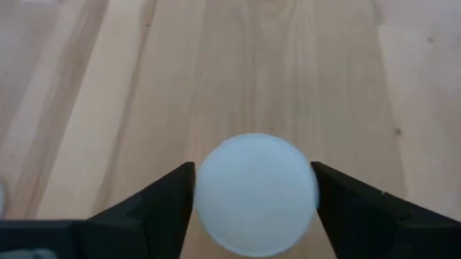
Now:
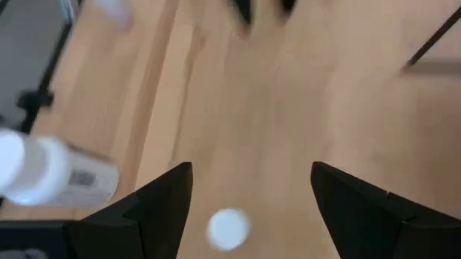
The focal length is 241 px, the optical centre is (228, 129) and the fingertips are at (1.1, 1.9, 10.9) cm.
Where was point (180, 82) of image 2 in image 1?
[132, 37]
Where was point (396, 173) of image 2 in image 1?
out of view
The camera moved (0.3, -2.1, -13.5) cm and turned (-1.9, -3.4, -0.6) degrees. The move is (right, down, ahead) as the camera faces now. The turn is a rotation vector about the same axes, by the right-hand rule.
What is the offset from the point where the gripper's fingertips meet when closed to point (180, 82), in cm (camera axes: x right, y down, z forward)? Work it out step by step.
Match in image 1: (132, 37)
Lens distortion: small
Without the rotation = (132, 37) rotated by (1.9, 3.4, 0.6) degrees = (148, 29)
Shift in y = 29 - 82 = -53 px
Pixels from centre = 29 - 129 = -100 px
Depth = (focal length × move down - pixels from centre × move ahead) / shift = (241 × (-2.1) - (-100) × (-13.5)) / (-53) = (-506.1 - 1350) / (-53) = -1856.1 / (-53) = 35.0 cm
Right of the camera ≈ -7.1 cm
Down from the camera ≈ -7.0 cm
Offset = (right, down, depth) - fingertips = (-7.1, -7.0, 35.0) - (1.1, 1.9, 10.9) = (-8.2, -8.9, 24.1) cm
If I closed now, would that point be between the fingertips? no
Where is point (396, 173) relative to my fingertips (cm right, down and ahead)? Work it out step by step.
Match in image 1: out of view, so can't triangulate
Depth by eye ≈ 27.0 cm
Right of the camera ≈ 19.1 cm
Down from the camera ≈ 4.9 cm
Offset = (right, down, depth) - fingertips = (19.1, 4.9, 27.0) - (1.1, 1.9, 10.9) = (18.0, 3.0, 16.1) cm
If I closed now, would that point be between the fingertips? no
